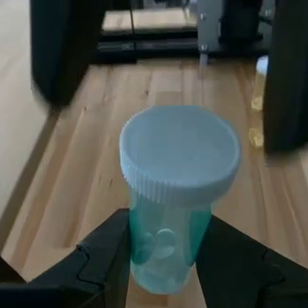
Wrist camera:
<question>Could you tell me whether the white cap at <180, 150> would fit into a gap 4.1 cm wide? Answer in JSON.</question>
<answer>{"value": true}</answer>
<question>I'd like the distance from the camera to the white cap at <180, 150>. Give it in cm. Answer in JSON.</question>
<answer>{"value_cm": 6.8}</answer>
